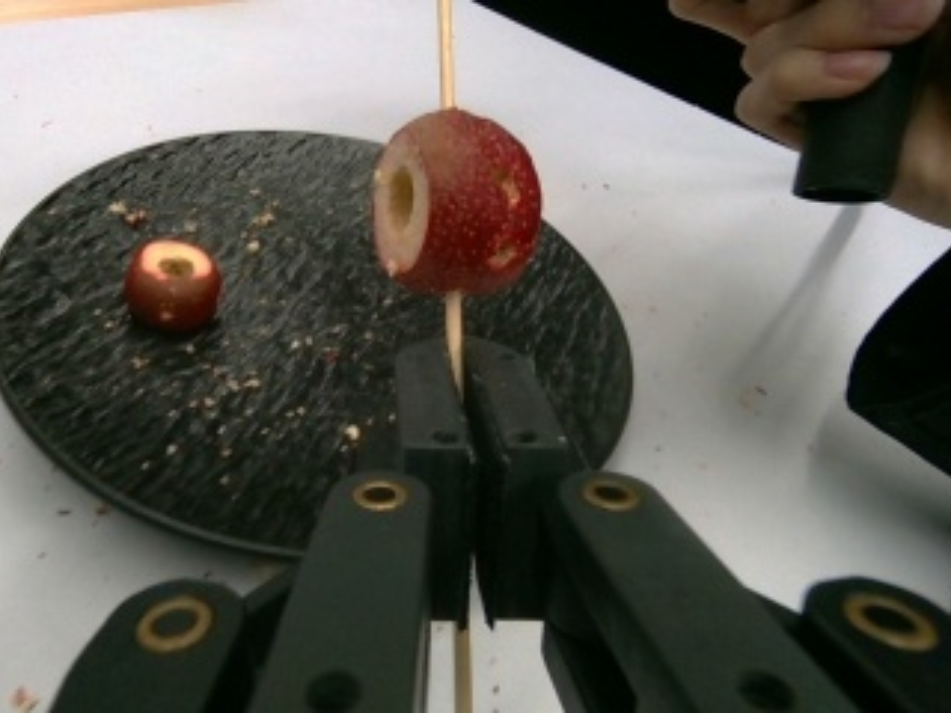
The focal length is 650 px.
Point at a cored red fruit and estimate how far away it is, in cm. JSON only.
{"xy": [459, 200], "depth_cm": 8.2}
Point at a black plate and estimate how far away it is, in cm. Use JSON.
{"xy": [200, 423], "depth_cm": 17.9}
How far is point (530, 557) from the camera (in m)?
0.07
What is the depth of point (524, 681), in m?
0.16
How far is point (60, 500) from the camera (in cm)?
16.9
